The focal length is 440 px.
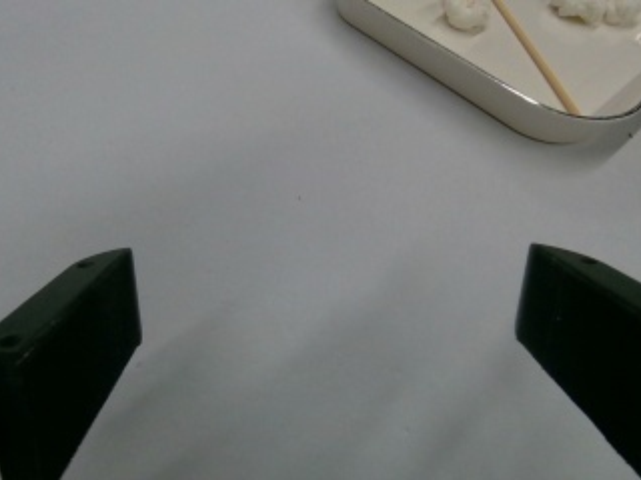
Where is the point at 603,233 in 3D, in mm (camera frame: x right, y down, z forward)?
(98, -2, 160)

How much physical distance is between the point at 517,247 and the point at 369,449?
0.084 metres

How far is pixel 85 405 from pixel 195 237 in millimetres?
74

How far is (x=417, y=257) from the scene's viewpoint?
144mm

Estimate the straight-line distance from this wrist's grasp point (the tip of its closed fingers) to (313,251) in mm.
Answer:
27

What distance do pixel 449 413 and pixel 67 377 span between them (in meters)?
0.094

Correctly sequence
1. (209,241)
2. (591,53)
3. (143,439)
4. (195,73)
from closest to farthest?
(143,439)
(209,241)
(195,73)
(591,53)

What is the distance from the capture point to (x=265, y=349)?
120 millimetres

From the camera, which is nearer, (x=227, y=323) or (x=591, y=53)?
(x=227, y=323)

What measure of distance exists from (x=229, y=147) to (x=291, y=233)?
0.045 m

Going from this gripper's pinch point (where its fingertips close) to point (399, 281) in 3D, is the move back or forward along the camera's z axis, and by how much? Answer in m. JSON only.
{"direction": "forward", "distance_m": 0.024}

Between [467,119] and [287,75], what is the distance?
0.078 m

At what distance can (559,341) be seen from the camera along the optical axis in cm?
8.5

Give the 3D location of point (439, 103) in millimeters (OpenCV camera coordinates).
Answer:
(50, -58, 189)

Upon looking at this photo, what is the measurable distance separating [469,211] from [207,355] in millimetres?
101

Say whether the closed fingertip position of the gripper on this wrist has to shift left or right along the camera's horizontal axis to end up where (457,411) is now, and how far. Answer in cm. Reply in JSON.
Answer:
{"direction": "right", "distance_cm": 3.7}

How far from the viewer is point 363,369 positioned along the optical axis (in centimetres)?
12.1

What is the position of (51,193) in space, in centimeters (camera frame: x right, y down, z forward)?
(-9.2, -1.6, 14.0)

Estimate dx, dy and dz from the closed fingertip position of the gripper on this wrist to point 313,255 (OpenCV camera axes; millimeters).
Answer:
(-2, -3, 26)

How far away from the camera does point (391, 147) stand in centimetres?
17.1

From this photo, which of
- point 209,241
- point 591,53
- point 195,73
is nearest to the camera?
point 209,241

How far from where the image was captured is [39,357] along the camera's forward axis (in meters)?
0.058

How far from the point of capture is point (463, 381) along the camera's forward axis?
123 millimetres

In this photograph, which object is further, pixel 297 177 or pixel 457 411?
pixel 297 177

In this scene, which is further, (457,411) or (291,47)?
(291,47)

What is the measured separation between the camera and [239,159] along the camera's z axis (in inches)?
6.23

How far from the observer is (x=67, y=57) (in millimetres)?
179
